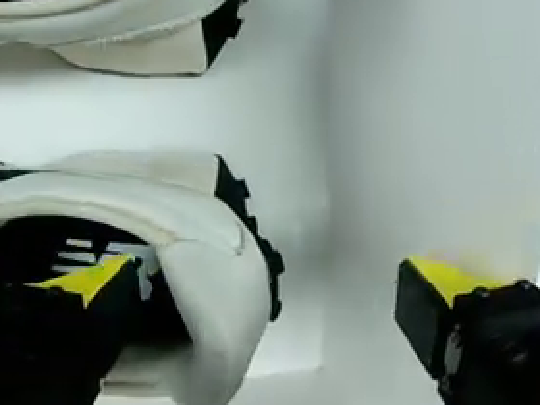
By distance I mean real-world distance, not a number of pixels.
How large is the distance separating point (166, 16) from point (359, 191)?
0.110 metres

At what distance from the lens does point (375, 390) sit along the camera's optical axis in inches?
6.76

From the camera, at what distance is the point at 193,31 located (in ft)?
0.515

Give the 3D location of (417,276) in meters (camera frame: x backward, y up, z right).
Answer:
(-0.099, -0.020, 0.037)

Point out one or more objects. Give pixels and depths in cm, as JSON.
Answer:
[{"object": "box floor", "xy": [284, 31], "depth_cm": 19.3}]

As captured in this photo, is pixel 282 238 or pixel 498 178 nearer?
pixel 498 178

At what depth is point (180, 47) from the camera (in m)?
0.165

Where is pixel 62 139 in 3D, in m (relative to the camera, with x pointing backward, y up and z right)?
(-0.184, 0.027, -0.104)

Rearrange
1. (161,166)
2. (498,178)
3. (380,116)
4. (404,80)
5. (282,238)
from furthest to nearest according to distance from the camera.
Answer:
(282,238) > (161,166) > (380,116) > (404,80) > (498,178)

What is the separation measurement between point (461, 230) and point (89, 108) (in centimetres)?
17.1

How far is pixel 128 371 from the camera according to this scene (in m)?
0.123

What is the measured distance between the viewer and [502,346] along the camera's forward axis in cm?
6.4

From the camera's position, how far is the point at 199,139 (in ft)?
0.642

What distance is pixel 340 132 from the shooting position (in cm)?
19.5

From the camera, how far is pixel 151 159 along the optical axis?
0.190 metres

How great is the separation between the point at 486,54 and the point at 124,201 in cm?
11.0

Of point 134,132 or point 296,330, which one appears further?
point 296,330

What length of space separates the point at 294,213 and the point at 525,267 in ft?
0.447
